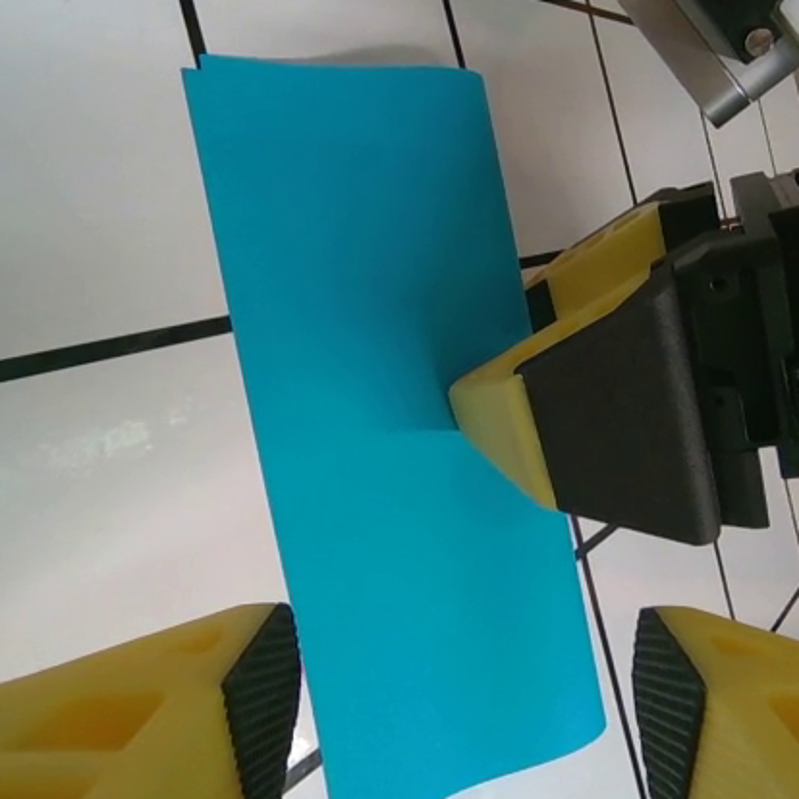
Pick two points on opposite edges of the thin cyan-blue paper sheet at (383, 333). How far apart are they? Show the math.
Actual size: about 19.5 cm
Opposite edges: (330, 67), (474, 784)
Size in the image = sqrt((474 - 330)^2 + (784 - 67)^2) = 731 px
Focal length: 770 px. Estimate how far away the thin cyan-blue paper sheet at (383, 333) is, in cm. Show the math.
Distance from the camera = focal length * actual size / size in the image = 770 * 19.5 / 731 = 20.5 cm
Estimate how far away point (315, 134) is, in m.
0.195
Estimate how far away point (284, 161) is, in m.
0.187
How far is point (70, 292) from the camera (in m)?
0.147
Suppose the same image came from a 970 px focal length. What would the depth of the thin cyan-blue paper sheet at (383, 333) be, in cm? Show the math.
Distance from the camera = focal length * actual size / size in the image = 970 * 19.5 / 731 = 25.9 cm
